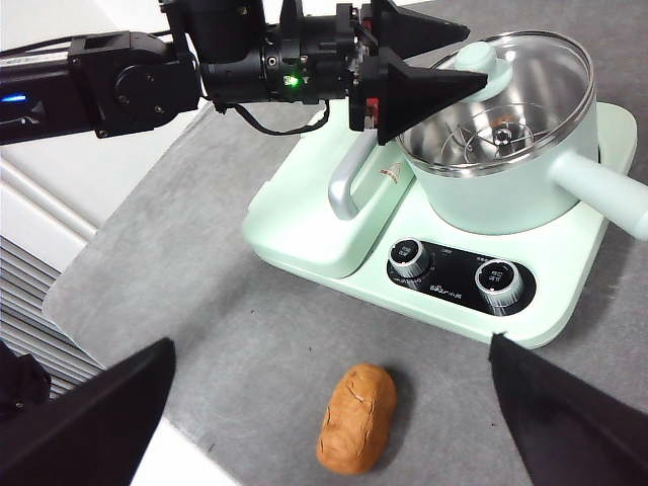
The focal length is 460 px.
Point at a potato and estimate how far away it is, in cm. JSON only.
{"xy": [355, 418], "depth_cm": 37.3}
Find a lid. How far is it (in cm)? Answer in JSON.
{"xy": [496, 91], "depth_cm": 34.6}
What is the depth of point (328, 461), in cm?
37.0
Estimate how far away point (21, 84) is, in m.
0.29
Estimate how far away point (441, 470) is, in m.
0.36
